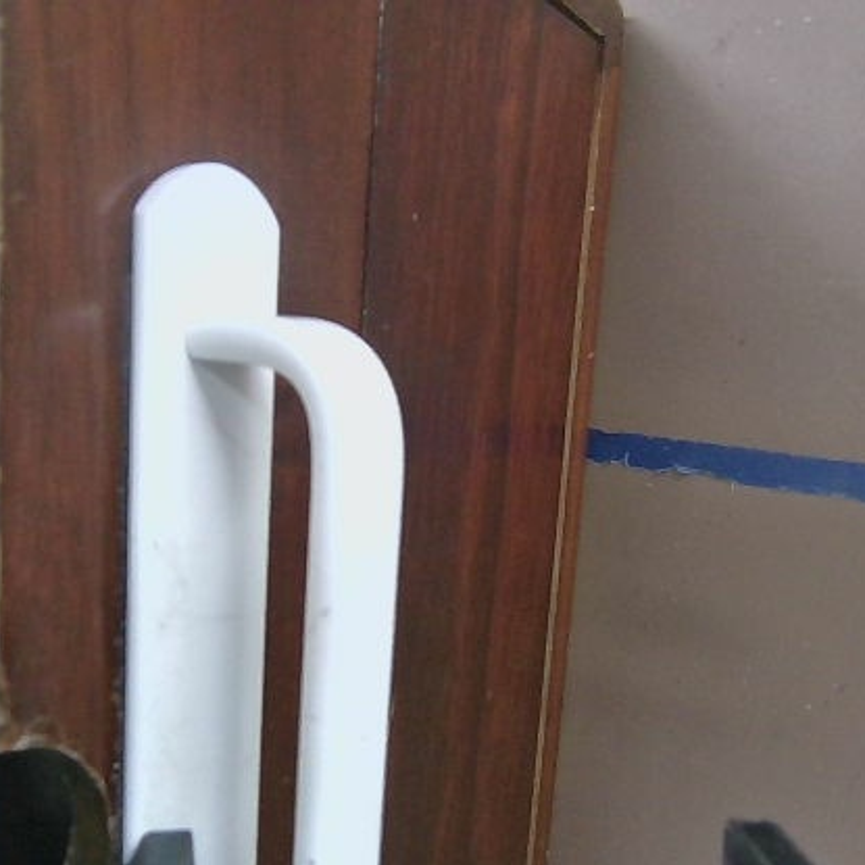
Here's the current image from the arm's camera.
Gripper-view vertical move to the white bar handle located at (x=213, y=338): up
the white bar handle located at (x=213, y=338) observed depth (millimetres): 139
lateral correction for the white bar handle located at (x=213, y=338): left
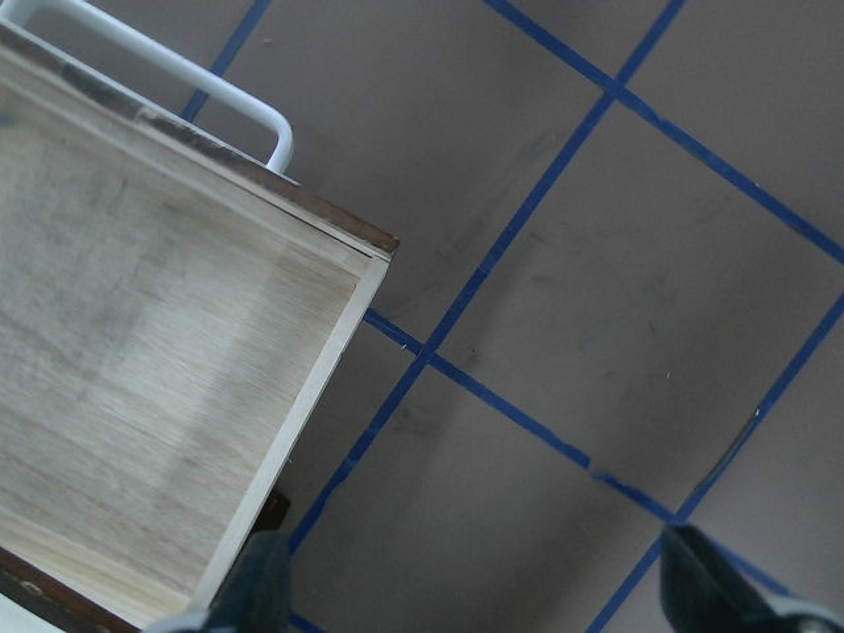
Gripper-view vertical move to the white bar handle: up
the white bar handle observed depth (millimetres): 324
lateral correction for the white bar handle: left
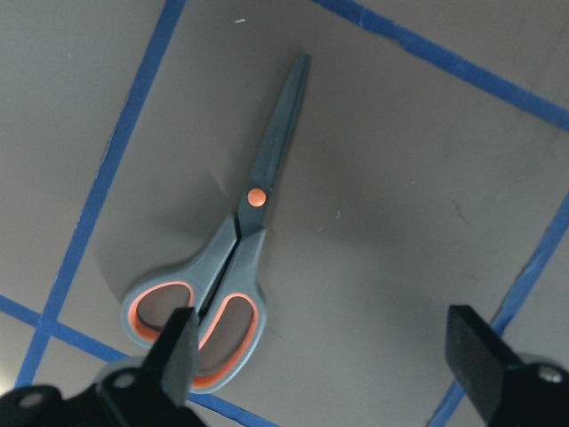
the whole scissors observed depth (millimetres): 236
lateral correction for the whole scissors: left
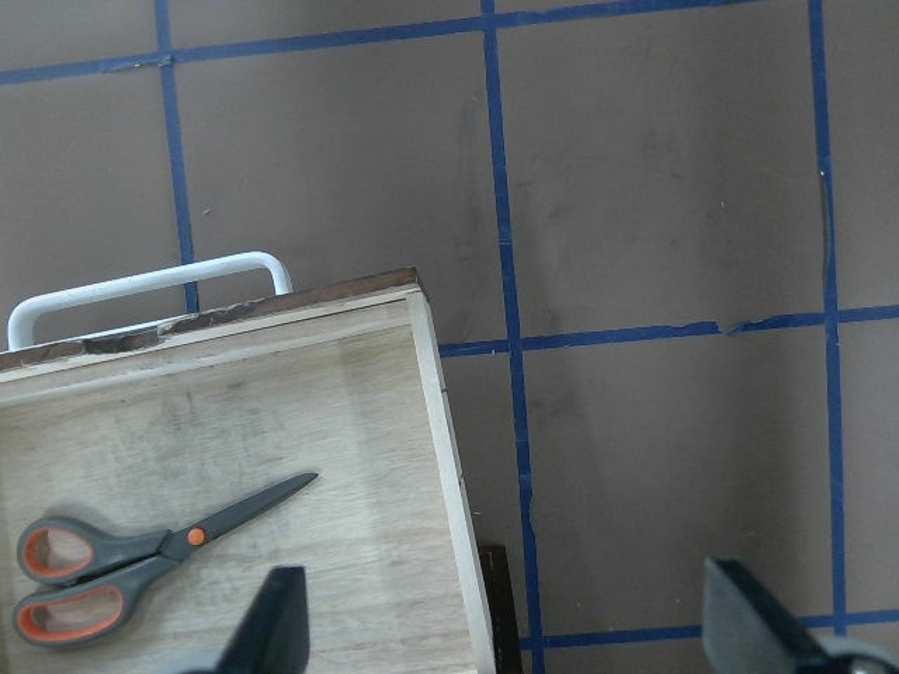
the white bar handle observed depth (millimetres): 374
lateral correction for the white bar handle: left
